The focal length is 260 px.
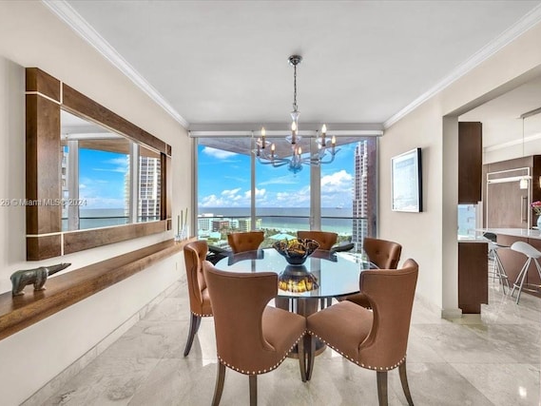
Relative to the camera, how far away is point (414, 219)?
3.60 meters

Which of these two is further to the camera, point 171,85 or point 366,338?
point 171,85

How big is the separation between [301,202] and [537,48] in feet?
11.1

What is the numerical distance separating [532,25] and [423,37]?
0.72 m

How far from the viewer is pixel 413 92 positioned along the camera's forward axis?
3241 mm

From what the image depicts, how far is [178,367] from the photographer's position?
2.08m

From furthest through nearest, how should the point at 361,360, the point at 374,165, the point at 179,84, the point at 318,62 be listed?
the point at 374,165, the point at 179,84, the point at 318,62, the point at 361,360

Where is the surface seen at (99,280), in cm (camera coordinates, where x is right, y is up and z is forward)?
(-123, -55, 185)

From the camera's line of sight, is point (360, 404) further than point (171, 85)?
No

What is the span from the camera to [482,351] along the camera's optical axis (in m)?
2.31

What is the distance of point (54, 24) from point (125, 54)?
62 centimetres

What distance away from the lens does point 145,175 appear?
302 cm

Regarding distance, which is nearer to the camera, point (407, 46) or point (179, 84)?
point (407, 46)

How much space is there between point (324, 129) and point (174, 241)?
2.50m

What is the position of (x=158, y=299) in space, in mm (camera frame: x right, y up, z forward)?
(-1445, -1248, 3318)

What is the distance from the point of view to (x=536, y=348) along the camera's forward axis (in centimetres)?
235

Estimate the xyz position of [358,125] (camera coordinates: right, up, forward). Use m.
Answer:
(1.55, 1.37, 4.53)

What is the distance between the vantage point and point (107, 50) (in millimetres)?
2257

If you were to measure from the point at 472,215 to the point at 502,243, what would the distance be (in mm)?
1293

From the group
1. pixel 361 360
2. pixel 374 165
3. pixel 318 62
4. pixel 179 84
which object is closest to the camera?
pixel 361 360

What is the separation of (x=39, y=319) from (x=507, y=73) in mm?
3747

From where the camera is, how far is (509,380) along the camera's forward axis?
1.94 m

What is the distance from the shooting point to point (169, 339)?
249cm
